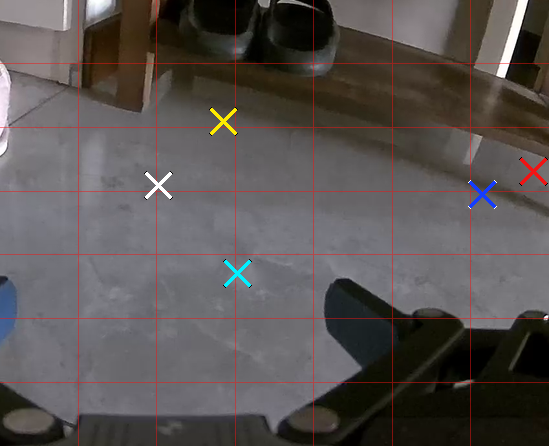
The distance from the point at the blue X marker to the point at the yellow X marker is 35.7 cm.
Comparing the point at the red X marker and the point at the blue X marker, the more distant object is the point at the red X marker.
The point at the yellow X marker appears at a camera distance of 60.0 cm.
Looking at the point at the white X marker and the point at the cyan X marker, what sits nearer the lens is the point at the cyan X marker.
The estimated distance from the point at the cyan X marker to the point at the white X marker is 13.2 cm.
